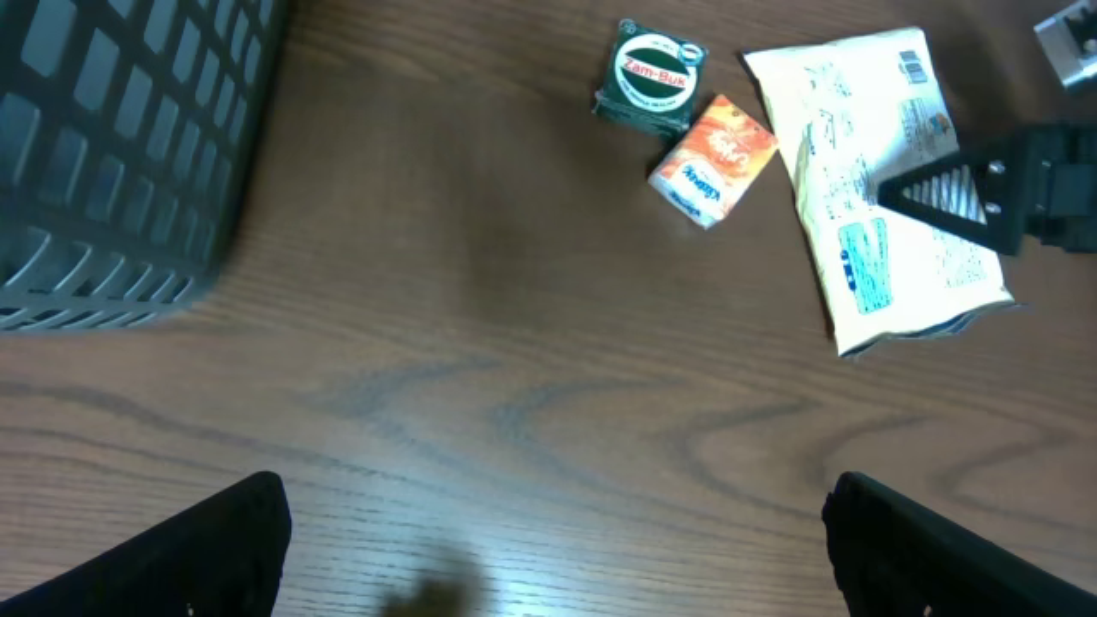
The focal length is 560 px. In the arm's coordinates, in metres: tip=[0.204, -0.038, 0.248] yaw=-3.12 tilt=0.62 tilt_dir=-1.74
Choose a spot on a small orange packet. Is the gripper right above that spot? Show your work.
Small orange packet: pixel (713, 163)
Where the gripper would land: (494, 425)
Error right in the image: about 0.135 m
Error up in the image: about 0.166 m
Image right, in the arm's axes = (cos(yaw), sin(yaw)) = (cos(-3.12), sin(-3.12)) = (-1.000, -0.022)
Image up, in the arm's axes = (-sin(yaw), cos(yaw)) = (0.022, -1.000)
Move = error right * image right + error up * image up = 0.135 * (-1.000, -0.022) + 0.166 * (0.022, -1.000) = (-0.131, -0.169) m
New position = tip + move = (0.204, -0.038) + (-0.131, -0.169) = (0.073, -0.207) m
Distance to move = sqrt((-0.131)^2 + (-0.169)^2) = 0.214 m
Lined up (within 0.02 m)? 0.214 >= 0.02, so no
